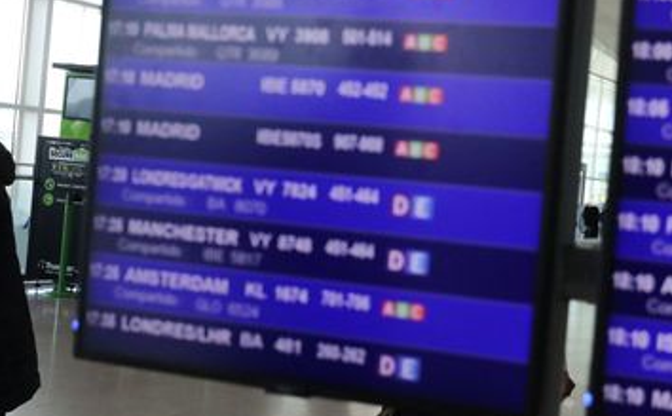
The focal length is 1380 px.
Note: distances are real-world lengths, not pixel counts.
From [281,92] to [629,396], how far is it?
638 mm

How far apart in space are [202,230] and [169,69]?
250 mm

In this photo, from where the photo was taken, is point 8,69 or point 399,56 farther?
point 8,69

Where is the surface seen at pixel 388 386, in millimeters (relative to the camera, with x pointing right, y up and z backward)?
(73, -250, -1956)

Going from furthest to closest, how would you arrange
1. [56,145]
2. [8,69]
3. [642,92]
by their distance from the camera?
1. [8,69]
2. [56,145]
3. [642,92]

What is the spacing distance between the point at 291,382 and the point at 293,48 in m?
0.48

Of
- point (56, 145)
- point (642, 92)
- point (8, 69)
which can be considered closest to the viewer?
point (642, 92)

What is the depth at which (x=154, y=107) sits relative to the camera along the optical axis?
2094 millimetres

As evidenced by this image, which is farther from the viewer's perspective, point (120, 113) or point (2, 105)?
point (2, 105)

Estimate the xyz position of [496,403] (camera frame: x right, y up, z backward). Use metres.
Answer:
(0.22, -0.27, -1.91)

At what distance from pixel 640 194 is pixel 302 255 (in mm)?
484

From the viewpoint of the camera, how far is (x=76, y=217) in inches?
595

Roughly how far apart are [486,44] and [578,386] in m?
9.73

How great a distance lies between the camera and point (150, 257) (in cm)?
210

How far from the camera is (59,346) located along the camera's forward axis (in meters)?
11.0

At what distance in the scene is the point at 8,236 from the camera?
586 cm

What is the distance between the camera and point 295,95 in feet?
6.52

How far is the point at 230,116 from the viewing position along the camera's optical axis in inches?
80.2

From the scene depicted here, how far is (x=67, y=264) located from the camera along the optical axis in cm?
1477

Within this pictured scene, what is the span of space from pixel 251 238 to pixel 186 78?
26 cm

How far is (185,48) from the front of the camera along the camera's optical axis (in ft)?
6.78

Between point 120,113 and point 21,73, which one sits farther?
point 21,73

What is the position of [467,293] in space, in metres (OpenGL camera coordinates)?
(0.18, -0.12, -1.92)
